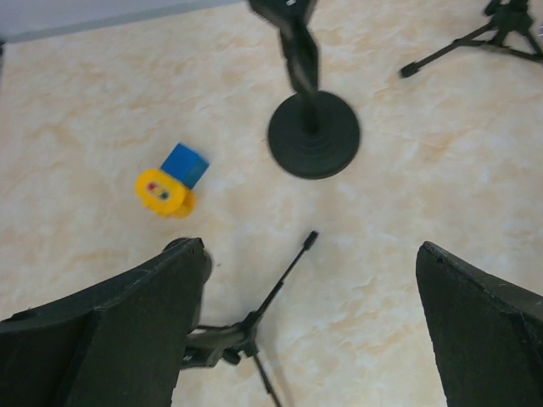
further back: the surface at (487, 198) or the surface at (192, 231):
surface at (192, 231)
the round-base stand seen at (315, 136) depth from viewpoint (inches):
16.3
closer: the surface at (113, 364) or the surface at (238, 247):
surface at (113, 364)
